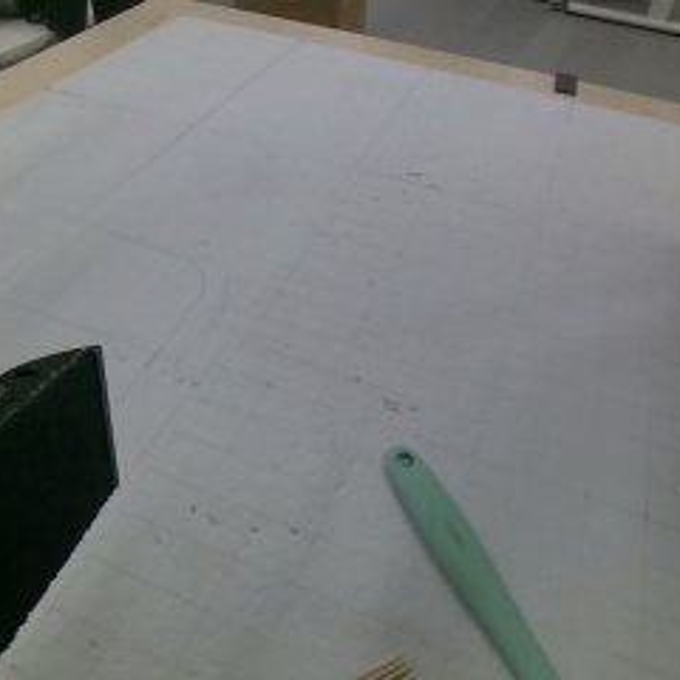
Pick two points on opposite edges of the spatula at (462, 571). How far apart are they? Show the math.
True size ≈ 1.9 cm
Opposite edges: (445, 582), (489, 555)
Size in the image = √((489 − 445)² + (582 − 555)²) = 52 px
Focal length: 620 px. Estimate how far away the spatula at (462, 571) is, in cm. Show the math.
Distance = focal length × true size ÷ size in the image = 620 × 1.9 ÷ 52 = 22.7 cm
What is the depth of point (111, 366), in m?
0.283
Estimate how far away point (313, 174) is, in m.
0.412
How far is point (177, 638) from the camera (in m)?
0.203
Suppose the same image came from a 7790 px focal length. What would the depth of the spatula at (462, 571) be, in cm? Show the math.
Distance = focal length × true size ÷ size in the image = 7790 × 1.9 ÷ 52 = 284.6 cm
